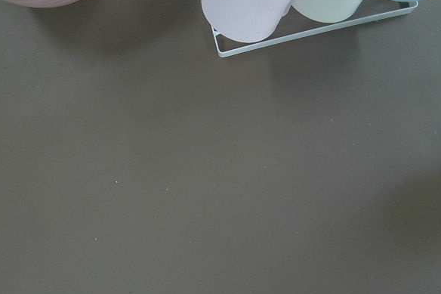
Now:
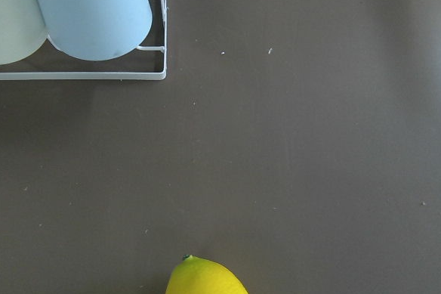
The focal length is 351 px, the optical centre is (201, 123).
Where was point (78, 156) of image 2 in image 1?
[364, 87]
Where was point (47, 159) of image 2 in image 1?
[340, 95]
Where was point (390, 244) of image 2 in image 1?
out of view
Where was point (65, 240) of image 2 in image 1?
[375, 151]
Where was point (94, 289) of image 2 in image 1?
[410, 181]
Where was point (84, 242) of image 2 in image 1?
[390, 149]
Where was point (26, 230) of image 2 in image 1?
[343, 149]
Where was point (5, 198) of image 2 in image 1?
[319, 129]
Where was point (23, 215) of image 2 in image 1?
[337, 139]
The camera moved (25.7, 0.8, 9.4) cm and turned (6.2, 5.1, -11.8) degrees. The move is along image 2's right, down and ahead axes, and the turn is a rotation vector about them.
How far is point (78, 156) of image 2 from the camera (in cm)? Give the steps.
Same point in image 1: (364, 87)
Lens distortion: small
Without the rotation = (364, 87) rotated by (-6.2, -5.1, 11.8) degrees = (327, 155)
Shift in x = 327 - 78 = 249 px
Pixels from centre = 327 - 201 = 126 px
Depth = (focal length · move right - pixels from centre · move ahead) / shift = (351 · 25.7 - 126 · 9.4) / 249 = (9020.7 - 1184.4) / 249 = 7836.3 / 249 = 31.5 cm
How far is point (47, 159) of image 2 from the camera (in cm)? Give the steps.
Same point in image 1: (340, 95)
Lens distortion: small
Without the rotation = (340, 95) rotated by (-6.2, -5.1, 11.8) degrees = (304, 158)
Shift in x = 304 - 47 = 257 px
Pixels from centre = 304 - 201 = 103 px
Depth = (focal length · move right - pixels from centre · move ahead) / shift = (351 · 25.7 - 103 · 9.4) / 257 = (9020.7 - 968.2) / 257 = 8052.5 / 257 = 31.3 cm
